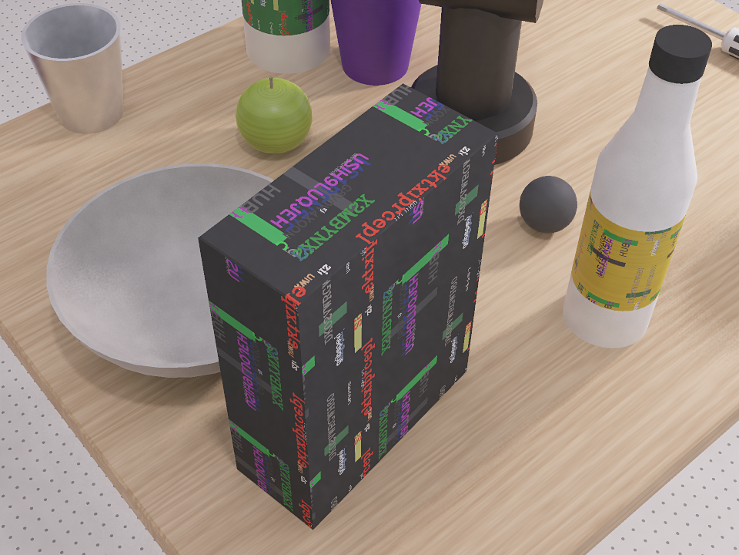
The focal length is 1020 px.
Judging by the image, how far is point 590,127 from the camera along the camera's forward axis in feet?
2.811

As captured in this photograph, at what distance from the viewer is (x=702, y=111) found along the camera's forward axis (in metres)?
0.872

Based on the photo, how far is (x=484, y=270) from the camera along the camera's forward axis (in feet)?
2.460

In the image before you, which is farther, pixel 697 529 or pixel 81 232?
pixel 697 529

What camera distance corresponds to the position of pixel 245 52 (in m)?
0.921

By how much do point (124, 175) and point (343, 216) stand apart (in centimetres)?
37.5

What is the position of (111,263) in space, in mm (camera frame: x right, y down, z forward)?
(-183, -10, 726)

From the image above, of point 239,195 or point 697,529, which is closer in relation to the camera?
point 239,195

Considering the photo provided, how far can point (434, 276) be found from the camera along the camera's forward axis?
561 mm

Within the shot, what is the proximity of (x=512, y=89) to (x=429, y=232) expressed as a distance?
0.333 m

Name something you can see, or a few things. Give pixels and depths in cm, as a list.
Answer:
- cup (81, 79): 79.6 cm
- bowl (146, 267): 73.9 cm

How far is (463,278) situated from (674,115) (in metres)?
0.149

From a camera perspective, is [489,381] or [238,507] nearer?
[238,507]

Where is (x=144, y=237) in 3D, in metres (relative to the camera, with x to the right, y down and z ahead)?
(-0.163, -0.029, 0.743)

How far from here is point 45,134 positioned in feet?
2.772

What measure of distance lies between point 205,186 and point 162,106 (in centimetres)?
15.6

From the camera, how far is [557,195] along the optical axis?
744 millimetres

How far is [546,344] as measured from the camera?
27.76 inches
